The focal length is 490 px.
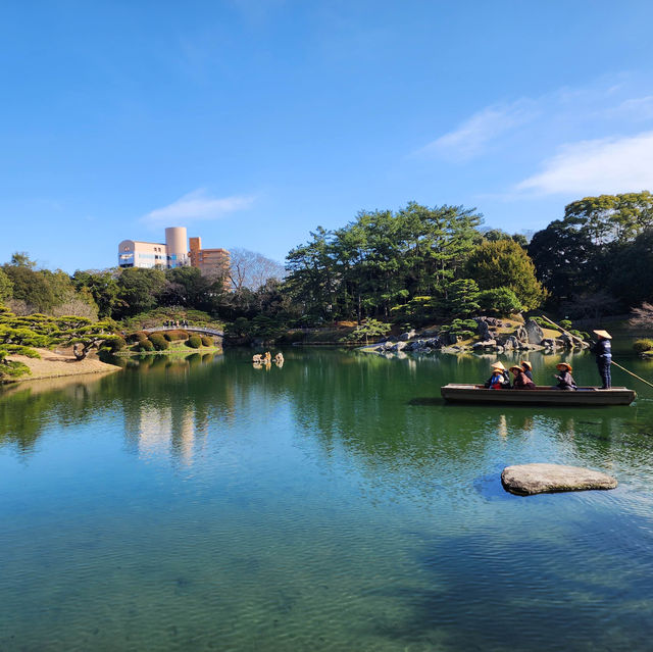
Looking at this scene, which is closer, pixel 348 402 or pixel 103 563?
pixel 103 563

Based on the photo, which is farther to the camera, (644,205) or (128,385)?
(644,205)

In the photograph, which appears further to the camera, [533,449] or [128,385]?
[128,385]

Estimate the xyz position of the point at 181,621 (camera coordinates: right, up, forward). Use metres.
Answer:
(-1.24, -2.51, 4.12)

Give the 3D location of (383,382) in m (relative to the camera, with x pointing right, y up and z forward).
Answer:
(2.24, -2.22, 19.19)

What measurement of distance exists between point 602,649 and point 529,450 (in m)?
5.51

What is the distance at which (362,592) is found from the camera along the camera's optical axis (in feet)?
14.6

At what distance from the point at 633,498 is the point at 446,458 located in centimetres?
287

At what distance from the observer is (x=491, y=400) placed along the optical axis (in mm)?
12742

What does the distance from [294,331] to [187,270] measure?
56.9 feet

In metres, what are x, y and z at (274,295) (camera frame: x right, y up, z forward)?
(-5.52, 3.28, 52.03)

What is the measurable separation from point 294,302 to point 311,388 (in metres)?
29.5

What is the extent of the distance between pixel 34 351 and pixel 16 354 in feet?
8.87

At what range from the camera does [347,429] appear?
11266mm

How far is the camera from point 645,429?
33.1 feet

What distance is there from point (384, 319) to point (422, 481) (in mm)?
37412

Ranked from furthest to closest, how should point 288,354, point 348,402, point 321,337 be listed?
point 321,337, point 288,354, point 348,402

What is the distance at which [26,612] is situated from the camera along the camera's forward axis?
437cm

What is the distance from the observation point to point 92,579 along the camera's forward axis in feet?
16.1

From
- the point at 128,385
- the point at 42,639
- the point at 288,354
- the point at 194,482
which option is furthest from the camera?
the point at 288,354

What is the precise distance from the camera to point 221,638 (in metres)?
3.89

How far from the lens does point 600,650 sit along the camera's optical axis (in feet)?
11.9

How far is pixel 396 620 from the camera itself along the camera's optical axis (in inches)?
159
